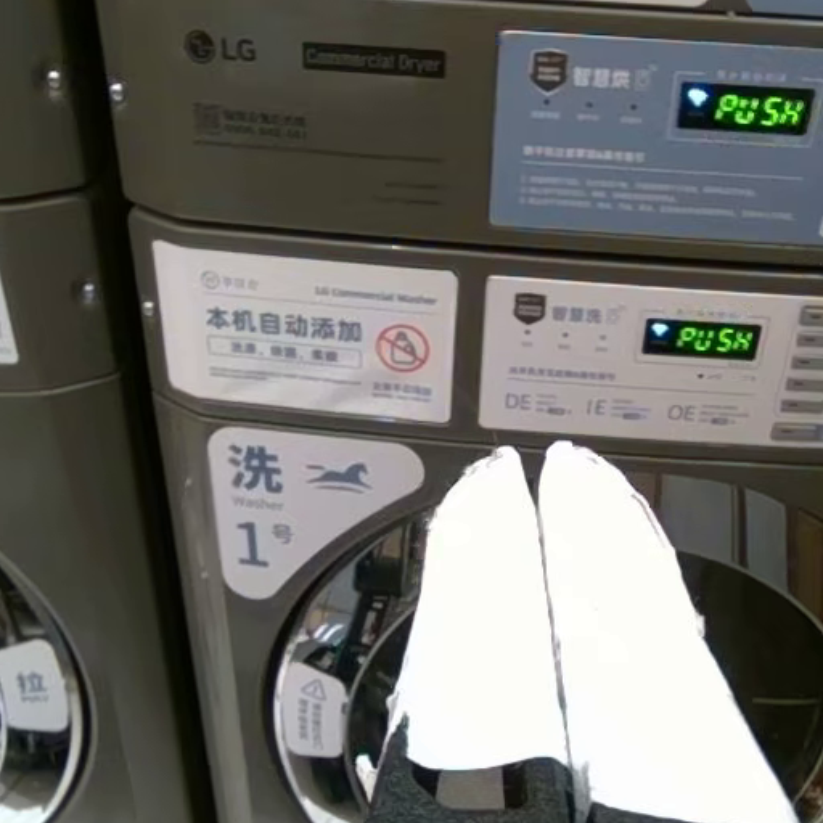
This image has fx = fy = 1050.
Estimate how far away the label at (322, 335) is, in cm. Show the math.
True span ~ 18.9 cm
Endpoints: (162, 319), (453, 348)
Span in the image = sqrt((453 - 162)**2 + (348 - 319)**2) = 292 px
Depth = focal length * true span / span in the image = 1050 * 18.9 / 292 = 68.0 cm
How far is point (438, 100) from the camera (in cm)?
56.6
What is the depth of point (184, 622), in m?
0.915
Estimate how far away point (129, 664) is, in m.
0.901
